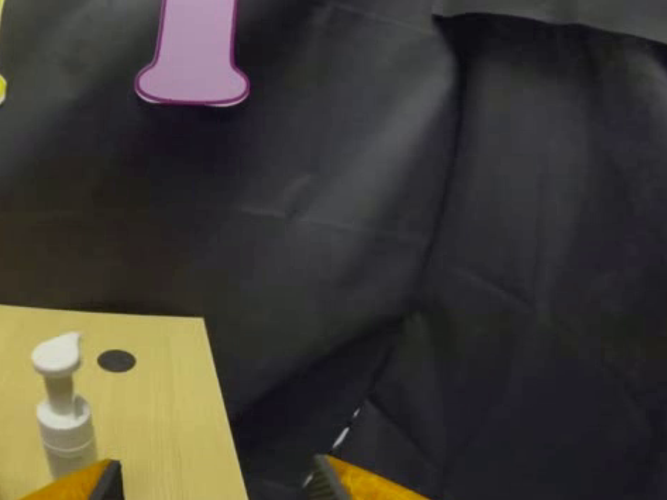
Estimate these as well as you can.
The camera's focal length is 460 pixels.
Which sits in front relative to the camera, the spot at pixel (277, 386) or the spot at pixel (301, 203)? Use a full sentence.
The nearer to the camera, of the spot at pixel (277, 386) and the spot at pixel (301, 203), is the spot at pixel (301, 203).
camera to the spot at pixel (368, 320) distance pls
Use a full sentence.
The photo places the spot at pixel (368, 320) at a depth of 894 mm.
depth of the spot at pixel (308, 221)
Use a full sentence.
Measured from the camera, the spot at pixel (308, 221) is 784 mm away.
